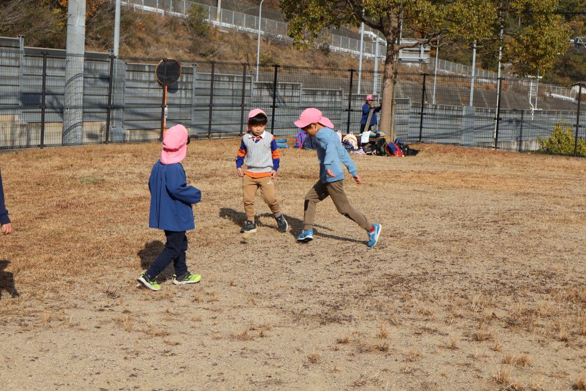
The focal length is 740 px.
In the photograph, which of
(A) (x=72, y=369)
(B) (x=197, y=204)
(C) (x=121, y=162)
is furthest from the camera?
(C) (x=121, y=162)

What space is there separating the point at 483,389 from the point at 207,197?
314 inches

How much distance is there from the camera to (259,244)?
925 cm

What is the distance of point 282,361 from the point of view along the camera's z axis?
17.6 ft

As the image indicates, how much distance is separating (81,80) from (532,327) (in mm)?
15964

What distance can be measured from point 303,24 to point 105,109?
21.8 ft

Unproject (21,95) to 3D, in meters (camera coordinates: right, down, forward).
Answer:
(-7.19, -2.65, 19.47)

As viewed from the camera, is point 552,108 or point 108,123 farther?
point 552,108

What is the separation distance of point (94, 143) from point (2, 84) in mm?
2730

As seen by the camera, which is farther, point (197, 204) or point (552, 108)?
point (552, 108)

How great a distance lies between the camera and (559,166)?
748 inches

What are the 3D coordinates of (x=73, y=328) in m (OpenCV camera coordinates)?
(-1.79, 1.09, 6.00)

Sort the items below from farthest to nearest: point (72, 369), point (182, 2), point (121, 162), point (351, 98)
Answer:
1. point (182, 2)
2. point (351, 98)
3. point (121, 162)
4. point (72, 369)

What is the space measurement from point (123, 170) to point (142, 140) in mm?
6292

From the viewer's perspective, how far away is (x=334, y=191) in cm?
899

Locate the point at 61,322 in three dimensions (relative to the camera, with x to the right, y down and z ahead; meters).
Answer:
(-1.94, 1.06, 6.14)

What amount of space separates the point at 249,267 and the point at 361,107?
71.8 feet

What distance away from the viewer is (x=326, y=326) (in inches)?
245

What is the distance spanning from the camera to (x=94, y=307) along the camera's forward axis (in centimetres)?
658

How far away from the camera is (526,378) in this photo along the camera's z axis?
512 cm

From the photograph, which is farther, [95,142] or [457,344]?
[95,142]

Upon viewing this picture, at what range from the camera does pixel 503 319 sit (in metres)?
6.46

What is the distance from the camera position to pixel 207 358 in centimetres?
541
